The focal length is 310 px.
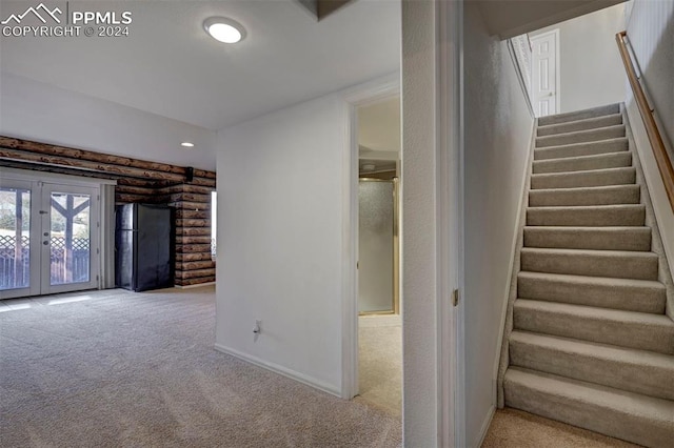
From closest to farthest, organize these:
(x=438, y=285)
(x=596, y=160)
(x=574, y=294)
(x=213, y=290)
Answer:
(x=438, y=285) → (x=574, y=294) → (x=596, y=160) → (x=213, y=290)

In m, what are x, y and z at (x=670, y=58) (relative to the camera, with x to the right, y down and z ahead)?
(2.17, -1.08, 2.00)

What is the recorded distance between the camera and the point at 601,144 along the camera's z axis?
3.06 metres

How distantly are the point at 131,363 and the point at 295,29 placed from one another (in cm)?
296

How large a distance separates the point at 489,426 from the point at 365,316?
253 cm

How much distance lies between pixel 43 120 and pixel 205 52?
310 centimetres

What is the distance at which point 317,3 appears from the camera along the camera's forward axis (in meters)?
1.45

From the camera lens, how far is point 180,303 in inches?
196

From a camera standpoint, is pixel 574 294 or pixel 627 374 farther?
pixel 574 294

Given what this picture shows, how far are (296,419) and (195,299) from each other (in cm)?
402

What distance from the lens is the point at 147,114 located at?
3.32m

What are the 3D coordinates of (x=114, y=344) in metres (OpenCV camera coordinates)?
(-2.29, 1.24, 3.16)

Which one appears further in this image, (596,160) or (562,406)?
(596,160)

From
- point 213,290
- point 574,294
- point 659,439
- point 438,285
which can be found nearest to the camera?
point 438,285

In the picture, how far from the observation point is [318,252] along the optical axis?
2.35m

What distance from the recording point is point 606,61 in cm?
429

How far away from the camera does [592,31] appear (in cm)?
443

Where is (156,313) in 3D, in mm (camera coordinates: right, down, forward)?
(-2549, 1271, 4332)

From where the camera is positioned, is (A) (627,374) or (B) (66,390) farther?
(B) (66,390)

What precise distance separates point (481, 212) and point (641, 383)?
4.38ft

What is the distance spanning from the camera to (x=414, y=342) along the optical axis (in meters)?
1.11

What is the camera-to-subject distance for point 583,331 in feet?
6.50

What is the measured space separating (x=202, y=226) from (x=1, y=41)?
5.42 m
